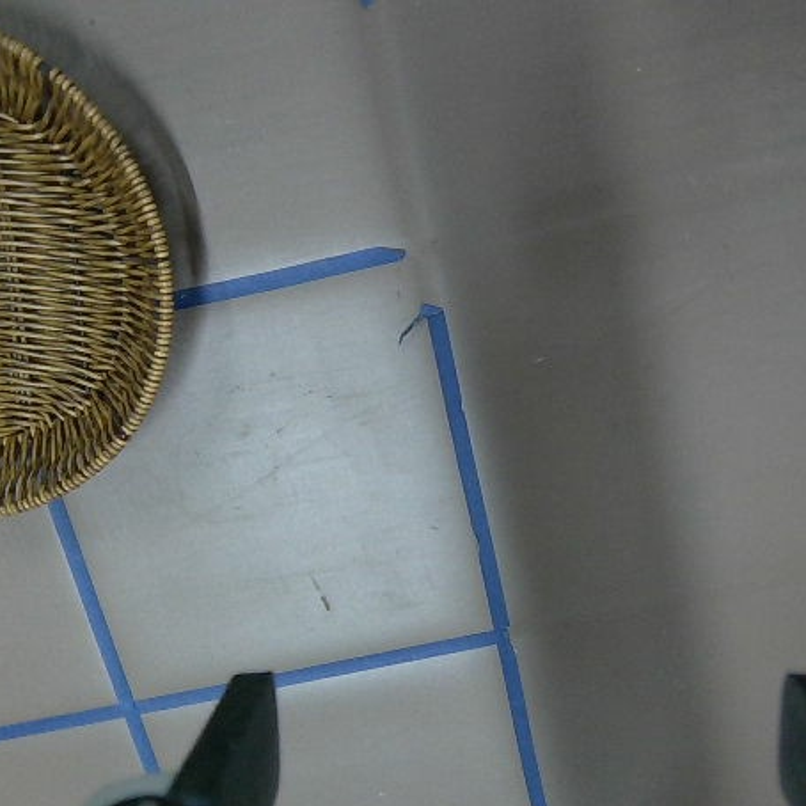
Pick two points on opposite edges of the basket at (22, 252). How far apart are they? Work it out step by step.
True size ≈ 22.5 cm
Opposite edges: (21, 45), (21, 510)
Size in the image = 510 − 45 = 465 px
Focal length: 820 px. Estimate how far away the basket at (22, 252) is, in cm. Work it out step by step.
Depth = focal length × true size ÷ size in the image = 820 × 22.5 ÷ 465 = 39.7 cm
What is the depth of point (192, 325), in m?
0.440
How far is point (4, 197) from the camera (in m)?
0.415
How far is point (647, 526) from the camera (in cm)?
47.5
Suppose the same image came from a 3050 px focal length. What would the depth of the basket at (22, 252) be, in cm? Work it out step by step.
Depth = focal length × true size ÷ size in the image = 3050 × 22.5 ÷ 465 = 147.6 cm
